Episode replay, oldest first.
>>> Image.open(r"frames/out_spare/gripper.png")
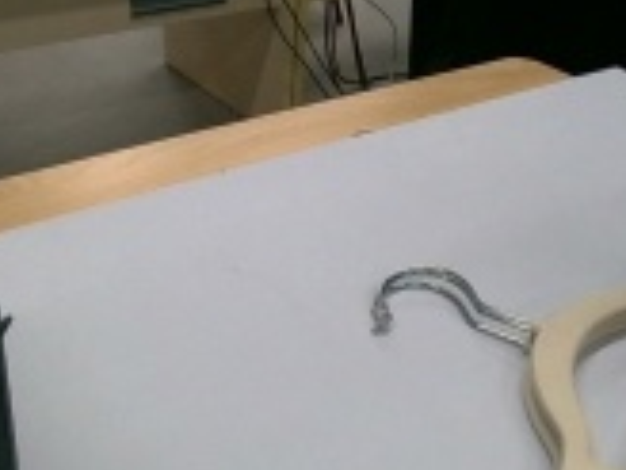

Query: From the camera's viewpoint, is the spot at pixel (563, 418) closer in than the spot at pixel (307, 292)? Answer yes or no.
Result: Yes
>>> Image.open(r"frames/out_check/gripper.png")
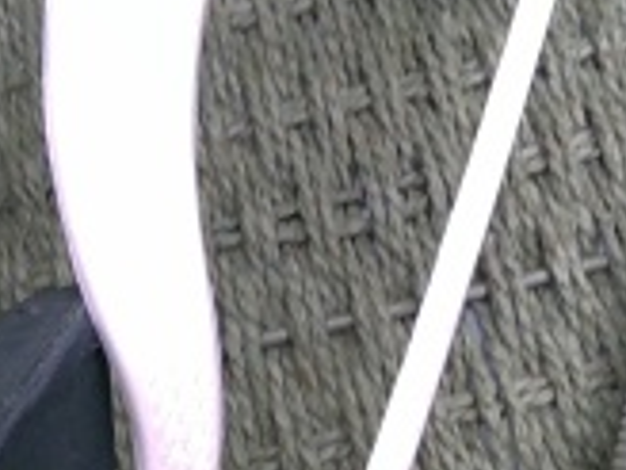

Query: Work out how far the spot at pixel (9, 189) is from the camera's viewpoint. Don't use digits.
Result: Seventeen centimetres
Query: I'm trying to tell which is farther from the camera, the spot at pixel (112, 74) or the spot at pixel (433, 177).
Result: The spot at pixel (433, 177)
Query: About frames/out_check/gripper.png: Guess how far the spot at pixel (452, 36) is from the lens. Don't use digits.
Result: Eighteen centimetres
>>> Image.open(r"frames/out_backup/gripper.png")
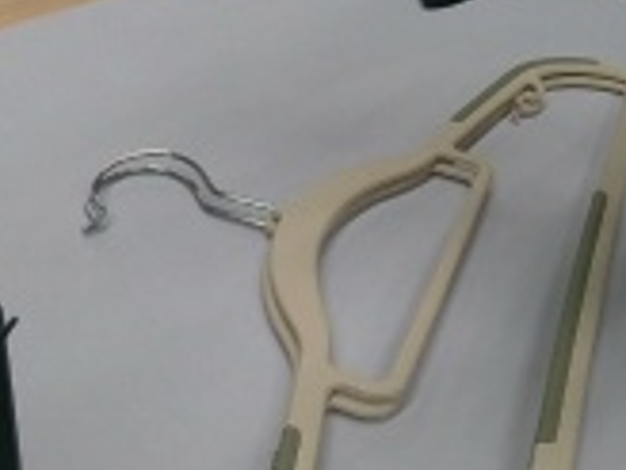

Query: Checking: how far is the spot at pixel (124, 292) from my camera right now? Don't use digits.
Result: Thirty centimetres
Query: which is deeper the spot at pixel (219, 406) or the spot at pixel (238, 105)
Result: The spot at pixel (238, 105)
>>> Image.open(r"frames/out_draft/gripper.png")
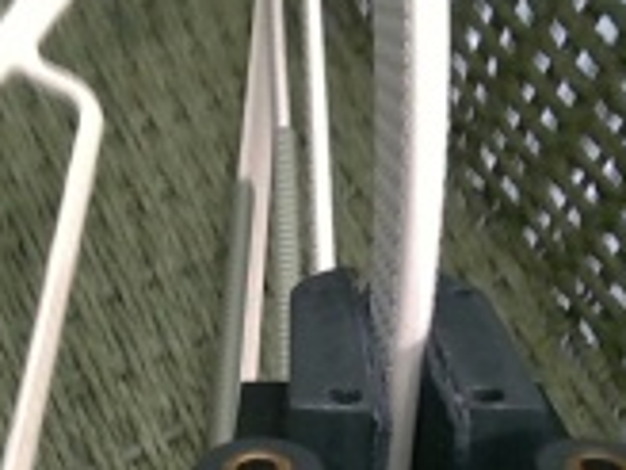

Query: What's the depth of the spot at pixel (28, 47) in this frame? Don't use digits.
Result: Twenty-one centimetres
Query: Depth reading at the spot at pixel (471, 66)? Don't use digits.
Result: Twenty-six centimetres
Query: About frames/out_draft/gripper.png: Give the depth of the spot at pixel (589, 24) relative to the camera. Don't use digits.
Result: Twenty-one centimetres
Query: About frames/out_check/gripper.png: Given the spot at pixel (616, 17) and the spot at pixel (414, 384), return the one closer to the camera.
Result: The spot at pixel (414, 384)
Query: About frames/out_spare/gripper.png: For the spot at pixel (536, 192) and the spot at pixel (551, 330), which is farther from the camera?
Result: The spot at pixel (536, 192)
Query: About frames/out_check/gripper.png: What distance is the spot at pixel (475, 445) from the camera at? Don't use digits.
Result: Sixteen centimetres
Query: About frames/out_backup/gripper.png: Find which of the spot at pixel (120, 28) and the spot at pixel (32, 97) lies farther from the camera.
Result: The spot at pixel (120, 28)
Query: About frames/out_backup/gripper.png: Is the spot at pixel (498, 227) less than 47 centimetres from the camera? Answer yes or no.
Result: Yes
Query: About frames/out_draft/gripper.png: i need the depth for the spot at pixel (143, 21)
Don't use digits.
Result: Thirty centimetres
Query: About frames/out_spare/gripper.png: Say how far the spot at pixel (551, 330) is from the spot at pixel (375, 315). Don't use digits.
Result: Eight centimetres
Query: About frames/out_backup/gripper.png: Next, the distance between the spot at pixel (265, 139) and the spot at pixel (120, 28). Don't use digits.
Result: Fourteen centimetres
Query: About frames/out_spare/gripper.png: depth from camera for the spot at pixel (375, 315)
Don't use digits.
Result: Forty centimetres
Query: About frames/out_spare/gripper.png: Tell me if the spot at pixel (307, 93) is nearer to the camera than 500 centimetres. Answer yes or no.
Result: Yes
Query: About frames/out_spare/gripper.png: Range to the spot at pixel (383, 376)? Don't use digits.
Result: Thirty-seven centimetres
